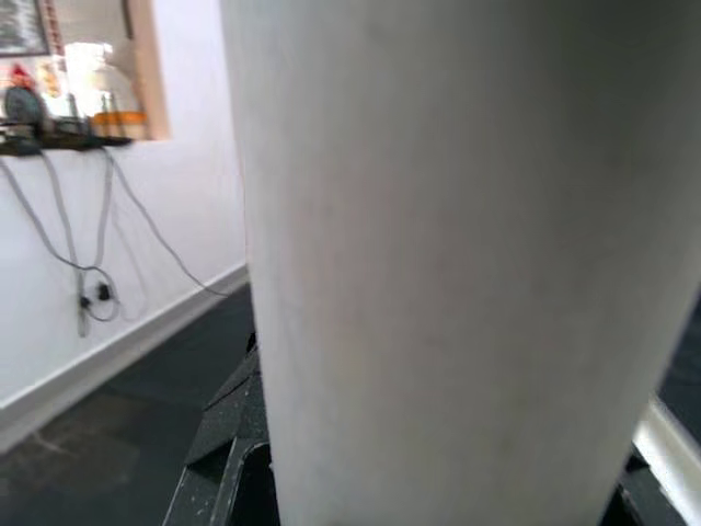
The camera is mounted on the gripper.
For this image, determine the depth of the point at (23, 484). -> around 332 millimeters
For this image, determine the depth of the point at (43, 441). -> around 375 millimeters
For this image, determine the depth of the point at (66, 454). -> around 361 millimeters
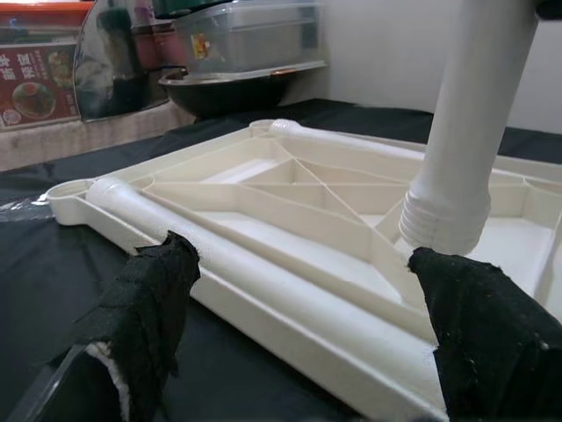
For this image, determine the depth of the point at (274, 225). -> around 355 millimeters
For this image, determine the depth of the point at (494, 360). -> around 68 millimeters
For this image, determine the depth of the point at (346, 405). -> around 184 millimeters
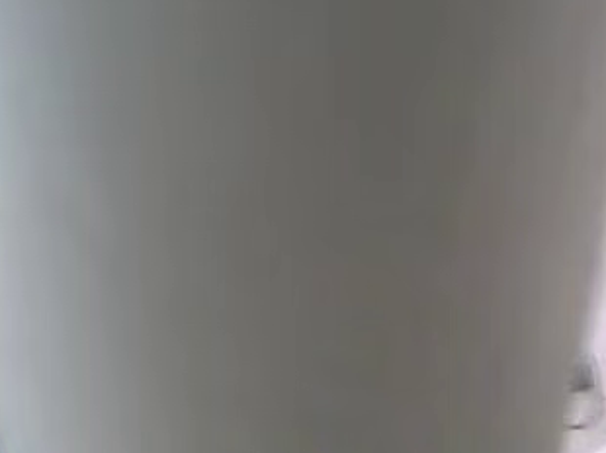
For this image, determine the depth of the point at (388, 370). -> around 52 millimeters
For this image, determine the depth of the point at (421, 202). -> around 49 millimeters
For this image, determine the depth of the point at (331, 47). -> around 44 millimeters
